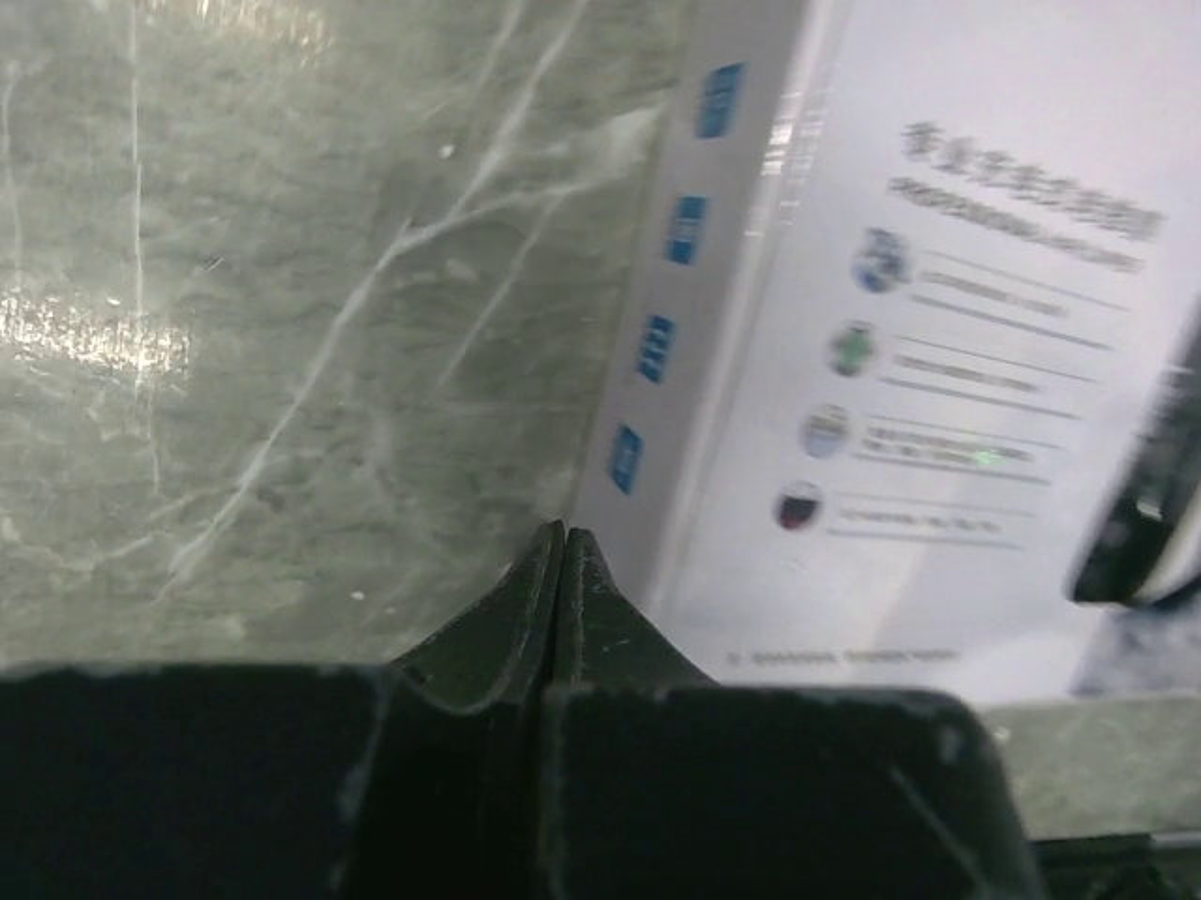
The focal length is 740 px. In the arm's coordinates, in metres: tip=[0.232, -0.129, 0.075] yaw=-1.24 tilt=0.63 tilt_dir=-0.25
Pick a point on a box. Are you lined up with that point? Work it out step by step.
Box: pixel (890, 450)
Spot straight below the gripper: (487, 432)
Error right in the image ~ 0.090 m
Error up in the image ~ 0.005 m (measured parallel to the ground, though from here the point appears below the landing spot)
Image right, in the arm's axes = (cos(yaw), sin(yaw)) = (cos(-1.24), sin(-1.24)) = (0.325, -0.946)
Image up, in the arm's axes = (-sin(yaw), cos(yaw)) = (0.946, 0.325)
Move = error right * image right + error up * image up = 0.090 * (0.325, -0.946) + 0.005 * (0.946, 0.325) = (0.034, -0.084) m
New position = tip + move = (0.232, -0.129) + (0.034, -0.084) = (0.266, -0.213) m
Length of the move = sqrt(0.034**2 + (-0.084)**2) = 0.091 m
Lined up (within 0.02 m)? 0.091 >= 0.02, so no
